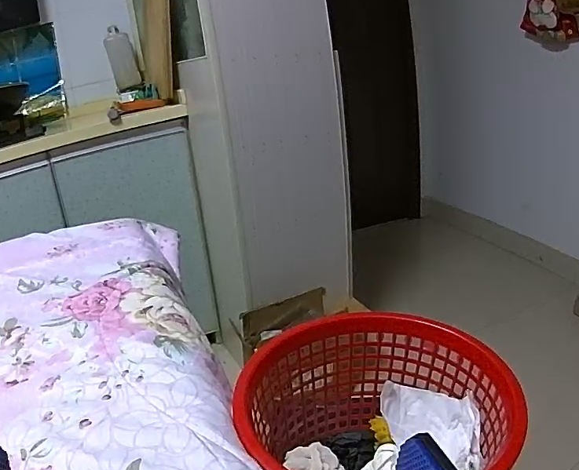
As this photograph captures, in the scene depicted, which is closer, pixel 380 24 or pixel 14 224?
pixel 14 224

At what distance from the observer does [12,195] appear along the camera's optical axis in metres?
1.102

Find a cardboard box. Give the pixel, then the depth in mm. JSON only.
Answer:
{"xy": [279, 313], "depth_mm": 1258}

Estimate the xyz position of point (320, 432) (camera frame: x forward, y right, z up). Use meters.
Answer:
(0.415, 0.032, -0.178)

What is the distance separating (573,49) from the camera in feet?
5.005

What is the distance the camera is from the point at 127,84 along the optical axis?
1.584 meters

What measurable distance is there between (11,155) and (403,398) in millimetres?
1135

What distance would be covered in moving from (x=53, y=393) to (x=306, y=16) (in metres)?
1.024

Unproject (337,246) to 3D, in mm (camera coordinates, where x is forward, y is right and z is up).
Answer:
(1297, 129, -30)

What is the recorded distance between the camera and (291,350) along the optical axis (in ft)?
1.237

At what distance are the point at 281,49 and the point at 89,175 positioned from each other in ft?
1.927

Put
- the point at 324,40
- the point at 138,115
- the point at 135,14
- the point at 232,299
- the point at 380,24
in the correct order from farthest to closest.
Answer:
the point at 380,24, the point at 135,14, the point at 232,299, the point at 138,115, the point at 324,40

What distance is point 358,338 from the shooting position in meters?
0.403

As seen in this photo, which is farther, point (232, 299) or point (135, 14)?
point (135, 14)

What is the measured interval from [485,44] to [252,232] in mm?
1481

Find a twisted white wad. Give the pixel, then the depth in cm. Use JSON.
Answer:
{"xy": [318, 466], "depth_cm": 31.8}

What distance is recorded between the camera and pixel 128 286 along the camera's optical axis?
1.463 feet

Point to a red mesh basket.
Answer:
(287, 372)

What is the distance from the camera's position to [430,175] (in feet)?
8.179

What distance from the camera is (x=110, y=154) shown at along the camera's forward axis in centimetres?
120.4
